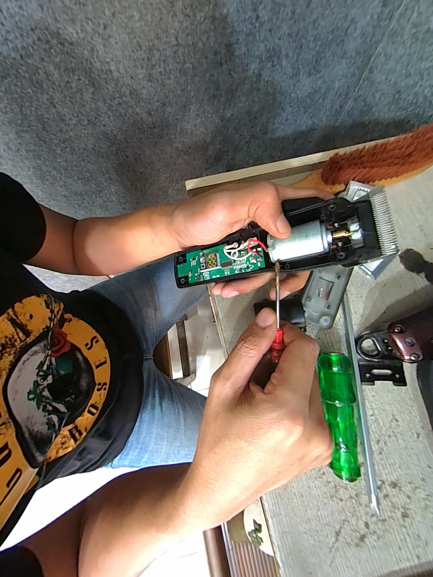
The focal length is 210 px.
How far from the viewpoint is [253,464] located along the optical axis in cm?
12.9

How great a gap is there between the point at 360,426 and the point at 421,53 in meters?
0.45

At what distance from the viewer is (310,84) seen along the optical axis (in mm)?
393

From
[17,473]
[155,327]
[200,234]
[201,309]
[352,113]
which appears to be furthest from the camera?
[201,309]

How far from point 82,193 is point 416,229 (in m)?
0.61

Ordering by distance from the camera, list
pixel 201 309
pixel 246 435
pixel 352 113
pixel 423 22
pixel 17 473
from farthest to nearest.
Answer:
pixel 201 309 → pixel 352 113 → pixel 423 22 → pixel 17 473 → pixel 246 435

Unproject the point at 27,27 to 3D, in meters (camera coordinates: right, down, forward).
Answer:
(-0.222, -0.306, 0.245)

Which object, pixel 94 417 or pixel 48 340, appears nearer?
pixel 48 340

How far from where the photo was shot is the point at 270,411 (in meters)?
0.12

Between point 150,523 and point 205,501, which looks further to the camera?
point 150,523

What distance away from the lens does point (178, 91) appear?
1.132 ft

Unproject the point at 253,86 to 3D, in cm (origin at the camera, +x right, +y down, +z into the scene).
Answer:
(6.5, -35.8, 37.0)

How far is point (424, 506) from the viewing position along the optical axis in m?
0.17

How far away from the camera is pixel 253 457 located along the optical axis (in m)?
0.13

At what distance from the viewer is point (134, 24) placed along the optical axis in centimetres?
26.5

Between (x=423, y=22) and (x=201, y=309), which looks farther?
(x=201, y=309)

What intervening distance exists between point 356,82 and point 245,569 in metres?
1.18

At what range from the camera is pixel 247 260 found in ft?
0.56

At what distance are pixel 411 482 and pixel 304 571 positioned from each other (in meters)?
0.11

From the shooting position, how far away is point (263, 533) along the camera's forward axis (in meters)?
0.53

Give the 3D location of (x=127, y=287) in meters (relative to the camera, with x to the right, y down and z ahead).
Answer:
(-0.221, -0.003, 0.519)

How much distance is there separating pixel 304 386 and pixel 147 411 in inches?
17.66

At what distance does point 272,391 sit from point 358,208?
13.0 centimetres
